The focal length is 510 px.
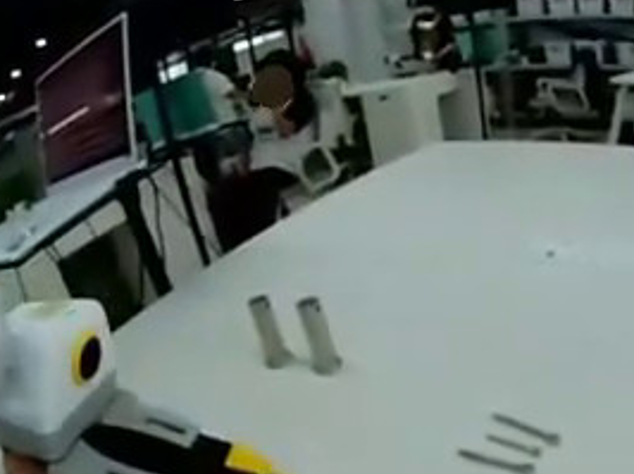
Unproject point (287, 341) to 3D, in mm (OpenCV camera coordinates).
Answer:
(-30, 100, 487)

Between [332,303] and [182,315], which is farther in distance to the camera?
[182,315]

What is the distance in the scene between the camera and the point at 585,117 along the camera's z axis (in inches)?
152.86

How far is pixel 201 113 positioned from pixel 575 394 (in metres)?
1.885

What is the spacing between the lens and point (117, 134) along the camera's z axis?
743 millimetres

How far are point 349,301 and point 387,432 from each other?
0.214m

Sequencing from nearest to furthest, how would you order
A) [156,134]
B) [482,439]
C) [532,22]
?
[482,439]
[156,134]
[532,22]

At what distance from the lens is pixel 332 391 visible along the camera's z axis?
38.9 cm

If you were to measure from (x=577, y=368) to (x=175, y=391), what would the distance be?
1.177ft

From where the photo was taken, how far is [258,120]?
2680 millimetres

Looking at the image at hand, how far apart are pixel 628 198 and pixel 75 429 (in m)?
0.718

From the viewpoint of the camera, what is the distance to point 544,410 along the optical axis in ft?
0.988

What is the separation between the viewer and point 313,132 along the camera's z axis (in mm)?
2758

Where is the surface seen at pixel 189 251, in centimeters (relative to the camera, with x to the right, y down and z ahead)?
(-56.4, 4.2, 221.3)

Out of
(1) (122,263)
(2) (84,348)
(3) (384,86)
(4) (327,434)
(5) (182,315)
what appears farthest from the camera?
(3) (384,86)

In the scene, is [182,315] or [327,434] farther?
[182,315]

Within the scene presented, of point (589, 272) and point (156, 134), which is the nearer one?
point (589, 272)

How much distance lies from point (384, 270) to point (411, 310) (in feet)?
0.356

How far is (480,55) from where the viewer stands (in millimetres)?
3827

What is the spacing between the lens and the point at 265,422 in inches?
14.82

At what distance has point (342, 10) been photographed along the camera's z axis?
5.851m

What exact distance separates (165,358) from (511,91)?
4.983m

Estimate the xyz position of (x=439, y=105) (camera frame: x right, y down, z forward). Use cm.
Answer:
(92.3, -107.8, 392.4)
